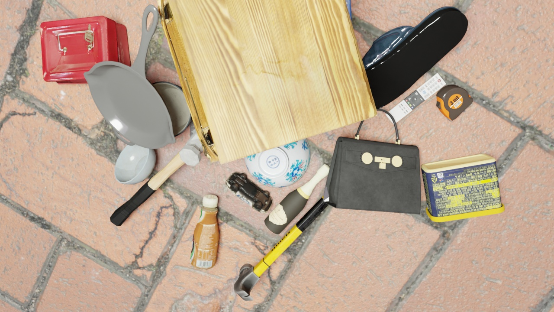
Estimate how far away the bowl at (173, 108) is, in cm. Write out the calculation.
Edge pixels: (159, 81), (181, 133)
Actual size parallel to the image plane: about 11.9 cm
Apparent size = sqrt((181 - 159)^2 + (133 - 81)^2) = 56 px
Focal length: about 400 px
Depth = focal length * actual size / apparent size = 400 * 11.9 / 56 = 85.0 cm
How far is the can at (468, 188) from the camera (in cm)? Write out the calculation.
Edge pixels: (425, 193), (498, 182)
Actual size parallel to the image plane: about 14.7 cm
Apparent size = sqrt((498 - 425)^2 + (193 - 182)^2) = 74 px
Depth = focal length * actual size / apparent size = 400 * 14.7 / 74 = 79.5 cm
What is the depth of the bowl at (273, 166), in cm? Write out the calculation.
Edge pixels: (246, 168), (309, 149)
Actual size parallel to the image plane: about 13.6 cm
Apparent size = sqrt((309 - 246)^2 + (168 - 149)^2) = 66 px
Depth = focal length * actual size / apparent size = 400 * 13.6 / 66 = 82.4 cm
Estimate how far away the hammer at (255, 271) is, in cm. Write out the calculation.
Edge pixels: (323, 197), (241, 298)
Actual size parallel to the image plane: about 27.2 cm
Apparent size = sqrt((323 - 241)^2 + (298 - 197)^2) = 130 px
Depth = focal length * actual size / apparent size = 400 * 27.2 / 130 = 83.7 cm
